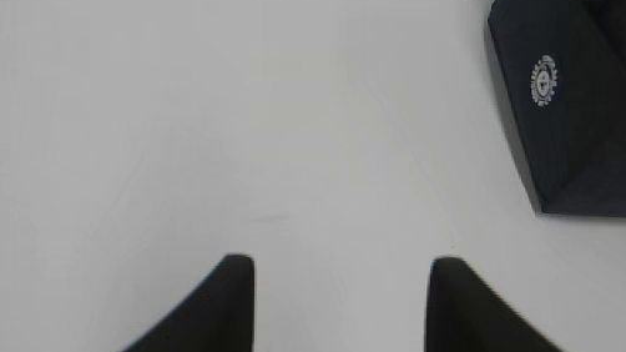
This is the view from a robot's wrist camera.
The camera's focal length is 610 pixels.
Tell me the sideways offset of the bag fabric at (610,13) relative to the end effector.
Right by 15.8 cm
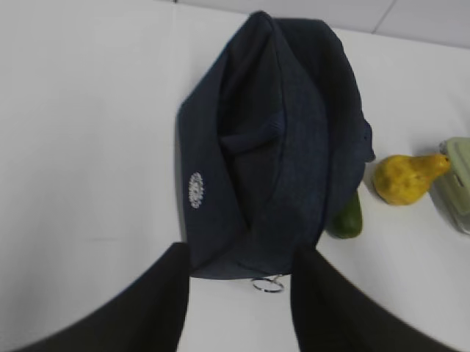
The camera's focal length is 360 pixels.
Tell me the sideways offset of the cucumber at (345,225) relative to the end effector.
Right by 11.8 cm
